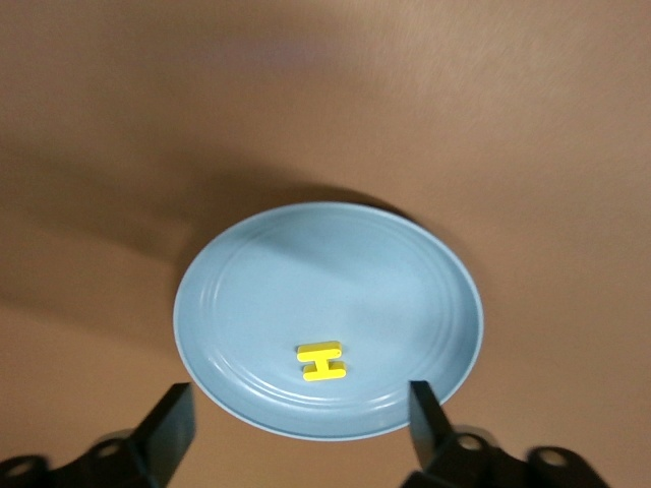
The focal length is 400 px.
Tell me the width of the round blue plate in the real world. About 19.2 cm.
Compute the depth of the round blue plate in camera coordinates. About 24.9 cm.
